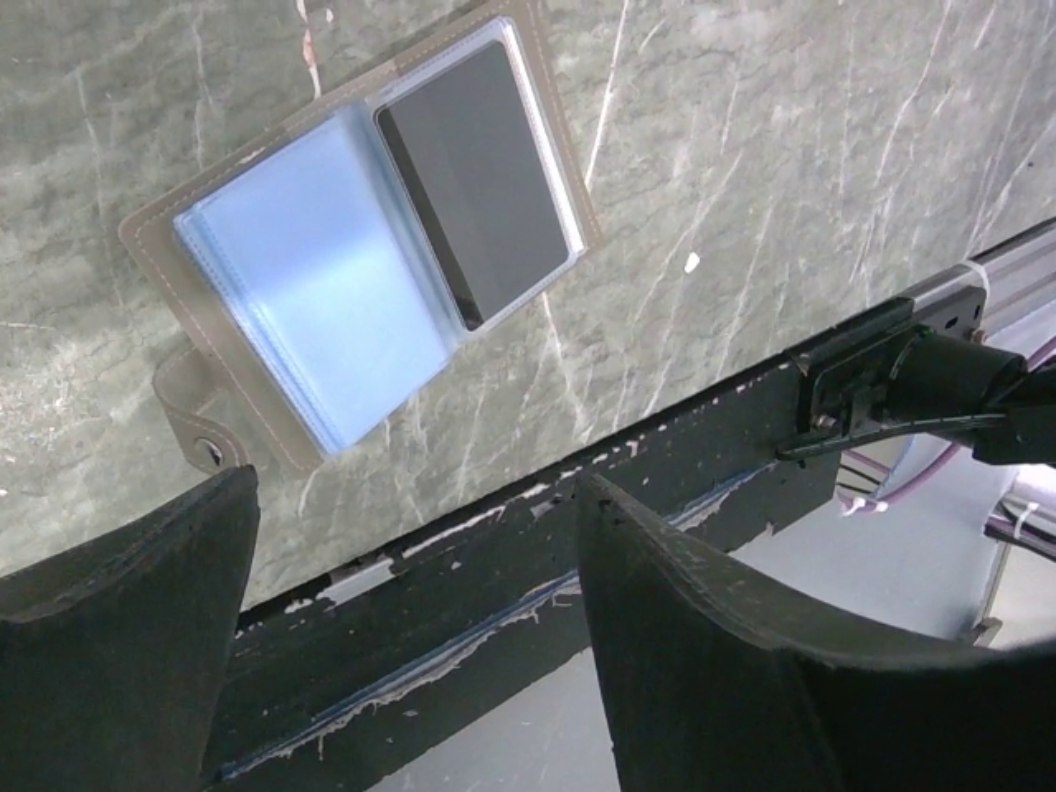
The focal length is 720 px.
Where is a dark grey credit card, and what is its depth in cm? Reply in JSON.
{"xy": [456, 131], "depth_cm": 23.6}
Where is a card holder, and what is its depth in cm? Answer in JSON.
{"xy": [383, 226], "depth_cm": 23.2}
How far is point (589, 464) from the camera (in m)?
0.347
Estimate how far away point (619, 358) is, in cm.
33.4
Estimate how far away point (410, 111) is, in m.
0.225
